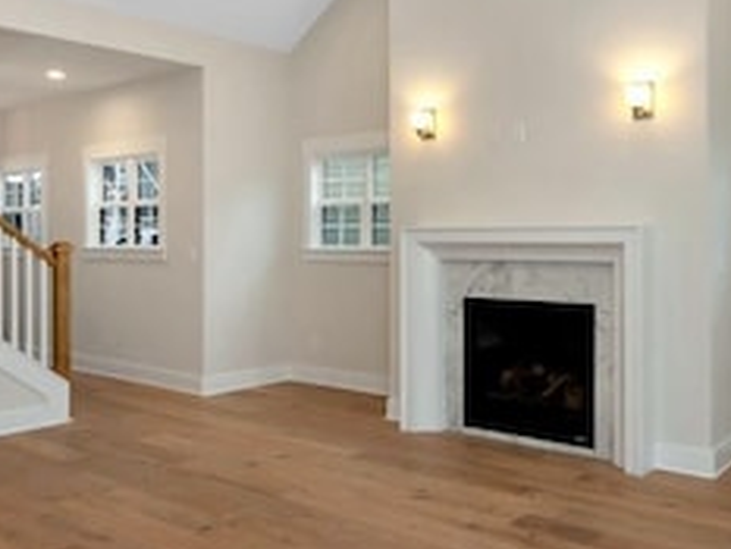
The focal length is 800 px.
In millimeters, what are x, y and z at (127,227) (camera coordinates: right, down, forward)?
(-2234, -474, 7795)

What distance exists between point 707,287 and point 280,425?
2.96 metres

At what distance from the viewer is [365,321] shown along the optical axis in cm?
680

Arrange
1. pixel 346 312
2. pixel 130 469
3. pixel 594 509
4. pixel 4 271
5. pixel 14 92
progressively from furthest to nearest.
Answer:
1. pixel 14 92
2. pixel 346 312
3. pixel 4 271
4. pixel 130 469
5. pixel 594 509

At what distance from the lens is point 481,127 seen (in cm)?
506

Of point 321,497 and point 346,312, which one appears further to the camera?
point 346,312

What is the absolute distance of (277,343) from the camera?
24.2 ft

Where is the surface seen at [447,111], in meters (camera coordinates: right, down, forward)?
(0.56, -1.09, 5.22)

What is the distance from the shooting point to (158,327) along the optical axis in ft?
23.8

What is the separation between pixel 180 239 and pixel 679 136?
4.32 meters

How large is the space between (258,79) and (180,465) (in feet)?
12.1

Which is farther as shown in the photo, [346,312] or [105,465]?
[346,312]

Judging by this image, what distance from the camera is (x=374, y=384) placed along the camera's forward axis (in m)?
6.75

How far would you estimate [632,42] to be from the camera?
439 centimetres

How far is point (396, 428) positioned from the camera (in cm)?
547

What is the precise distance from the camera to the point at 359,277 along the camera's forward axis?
686 centimetres

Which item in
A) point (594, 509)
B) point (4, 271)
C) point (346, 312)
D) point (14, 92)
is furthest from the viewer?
point (14, 92)

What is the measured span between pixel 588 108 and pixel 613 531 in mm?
2379

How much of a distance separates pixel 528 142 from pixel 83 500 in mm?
3170

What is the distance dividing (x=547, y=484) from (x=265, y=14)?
14.8 ft

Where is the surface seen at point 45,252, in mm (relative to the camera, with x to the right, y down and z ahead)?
(-2346, -184, 6128)

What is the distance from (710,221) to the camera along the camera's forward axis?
4.20 m

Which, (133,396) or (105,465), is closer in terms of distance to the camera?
(105,465)
